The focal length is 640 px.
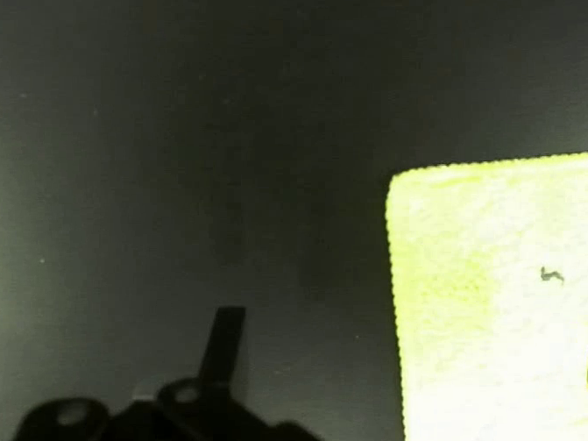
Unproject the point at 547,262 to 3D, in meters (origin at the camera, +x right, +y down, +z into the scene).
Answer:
(0.077, 0.013, 0.195)

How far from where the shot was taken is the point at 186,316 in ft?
0.635

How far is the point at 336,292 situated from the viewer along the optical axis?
0.194 metres

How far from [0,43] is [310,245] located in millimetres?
103

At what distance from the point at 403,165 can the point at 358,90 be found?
25mm

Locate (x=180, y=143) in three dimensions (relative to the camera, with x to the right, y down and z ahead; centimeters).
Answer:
(-3.3, -2.2, 18.6)

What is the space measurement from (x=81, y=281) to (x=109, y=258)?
0.011 m

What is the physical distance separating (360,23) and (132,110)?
0.226 feet

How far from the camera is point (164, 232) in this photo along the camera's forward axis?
0.190 meters

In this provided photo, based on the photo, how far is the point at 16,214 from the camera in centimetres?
18.7

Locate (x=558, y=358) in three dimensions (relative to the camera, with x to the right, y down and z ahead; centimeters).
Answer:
(8.3, 4.3, 20.0)

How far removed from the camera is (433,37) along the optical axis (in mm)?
184

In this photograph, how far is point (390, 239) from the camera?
0.630 feet

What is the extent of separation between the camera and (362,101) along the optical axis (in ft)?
0.608

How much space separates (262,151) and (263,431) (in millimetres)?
104

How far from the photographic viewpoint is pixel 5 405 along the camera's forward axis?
0.642 ft

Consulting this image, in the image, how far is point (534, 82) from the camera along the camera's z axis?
18.7 centimetres

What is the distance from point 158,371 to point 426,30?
0.420ft
